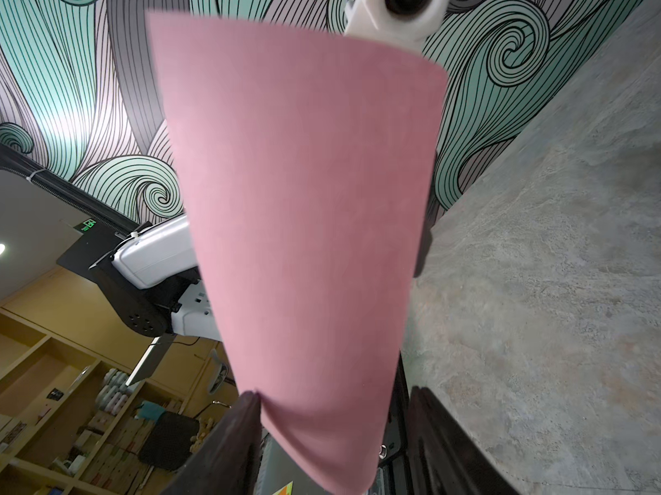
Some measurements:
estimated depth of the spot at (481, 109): 55.3 cm.
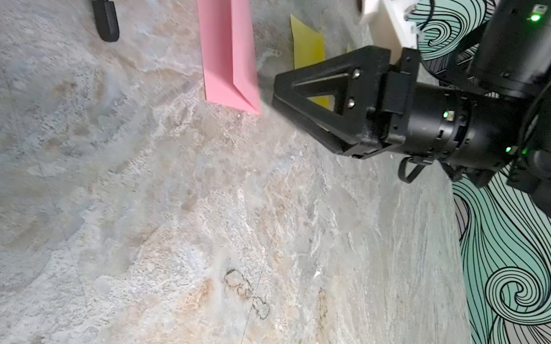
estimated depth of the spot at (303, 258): 31.5 cm.
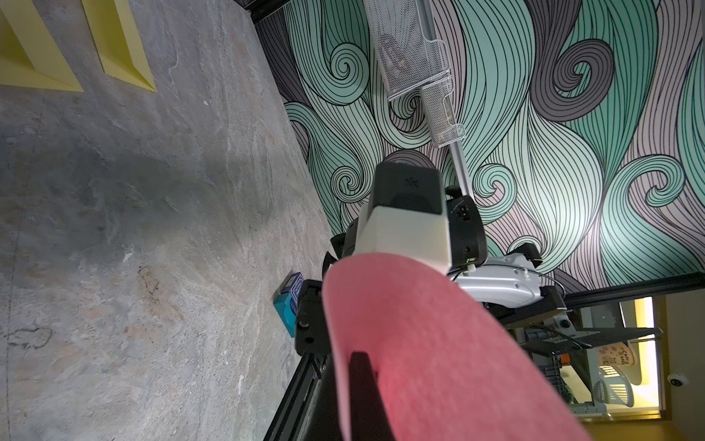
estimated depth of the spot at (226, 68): 49.4 cm.
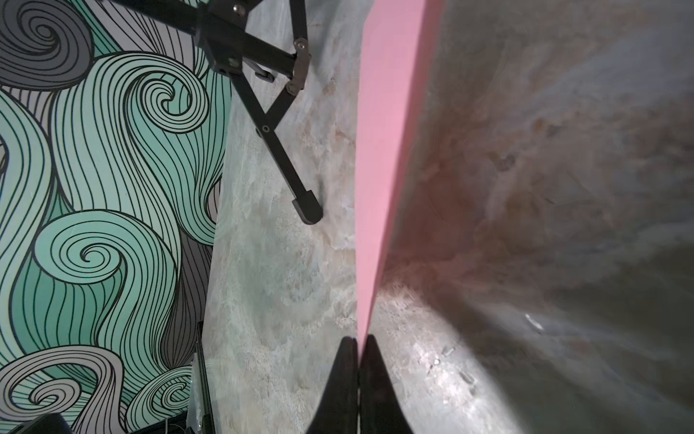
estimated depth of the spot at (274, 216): 25.0 cm.
